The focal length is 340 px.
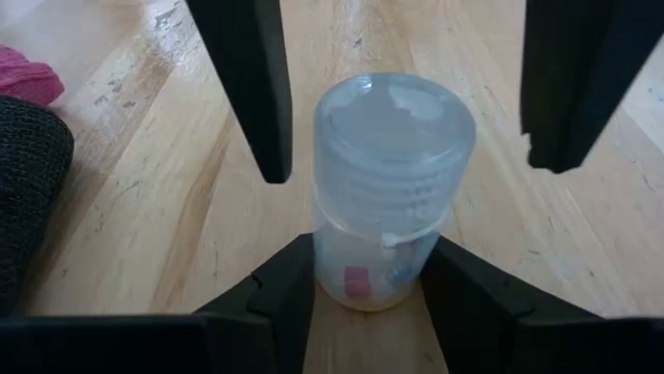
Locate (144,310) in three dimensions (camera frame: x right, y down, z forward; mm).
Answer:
(-60, 38, 105)

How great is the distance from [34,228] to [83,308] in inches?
1.17

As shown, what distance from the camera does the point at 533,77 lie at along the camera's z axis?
0.076 m

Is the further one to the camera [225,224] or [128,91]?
[128,91]

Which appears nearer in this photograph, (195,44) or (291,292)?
(291,292)

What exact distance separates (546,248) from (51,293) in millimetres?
167

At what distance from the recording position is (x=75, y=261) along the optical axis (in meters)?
0.117

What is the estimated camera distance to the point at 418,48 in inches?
7.88

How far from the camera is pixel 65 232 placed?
12.5cm

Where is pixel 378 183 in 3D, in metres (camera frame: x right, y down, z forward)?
(0.008, -0.001, 0.064)

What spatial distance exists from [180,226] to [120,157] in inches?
2.09

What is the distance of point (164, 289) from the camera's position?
0.110 m

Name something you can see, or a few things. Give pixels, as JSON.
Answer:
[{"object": "small clear vial", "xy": [389, 187]}]

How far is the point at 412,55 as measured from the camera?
7.69 inches

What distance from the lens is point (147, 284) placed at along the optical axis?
0.111 meters

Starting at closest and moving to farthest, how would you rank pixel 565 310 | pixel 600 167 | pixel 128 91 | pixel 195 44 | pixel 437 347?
pixel 565 310 < pixel 437 347 < pixel 600 167 < pixel 128 91 < pixel 195 44

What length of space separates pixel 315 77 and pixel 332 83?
0.011 metres

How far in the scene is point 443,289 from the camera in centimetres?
8.6
